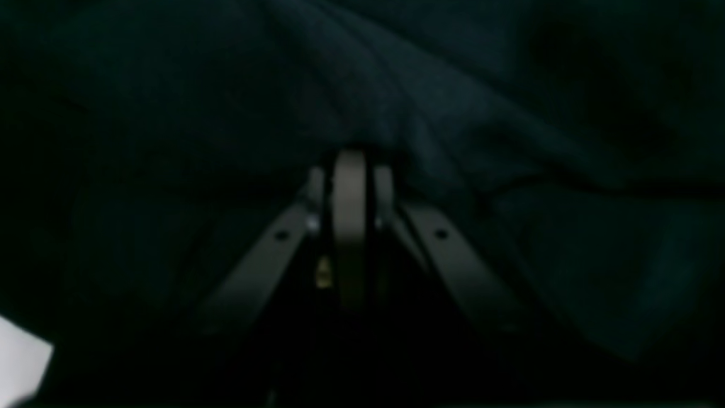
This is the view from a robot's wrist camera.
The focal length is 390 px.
Q1. At what distance from the camera does the t-shirt located at x=262, y=85 appear in cm? Number only.
A1. 11.2

Q2. What's the camera depth reading for point x=346, y=54 in cm? Number only.
A2. 10.4

Q3. Give the depth of point x=363, y=101 relative to the camera. Use cm. Number only.
A3. 10.6

